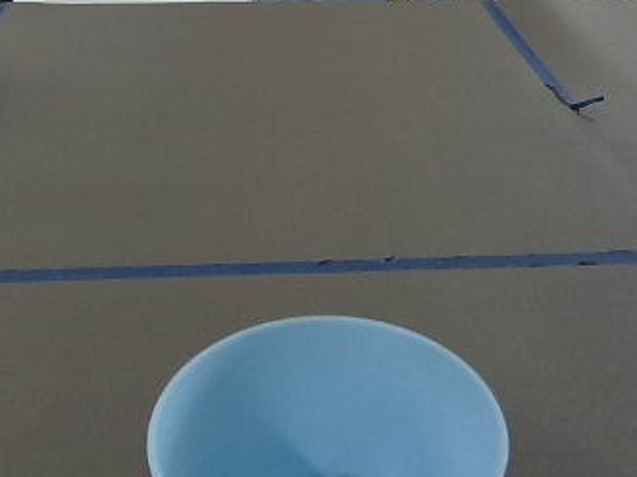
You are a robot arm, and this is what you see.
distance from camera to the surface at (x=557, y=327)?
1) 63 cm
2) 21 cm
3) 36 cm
3)

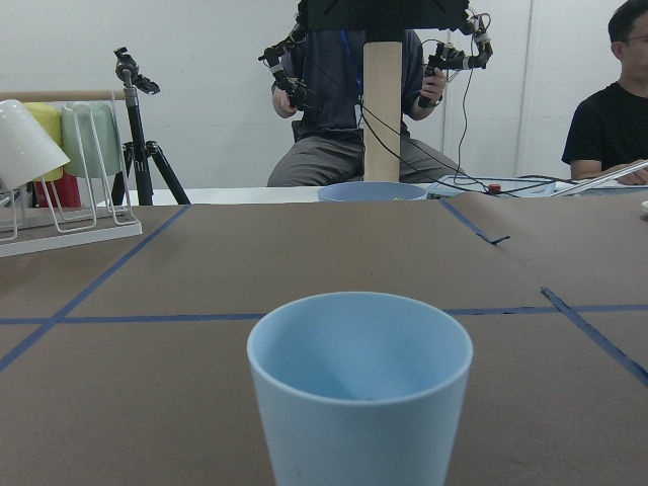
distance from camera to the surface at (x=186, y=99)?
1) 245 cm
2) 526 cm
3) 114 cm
1)

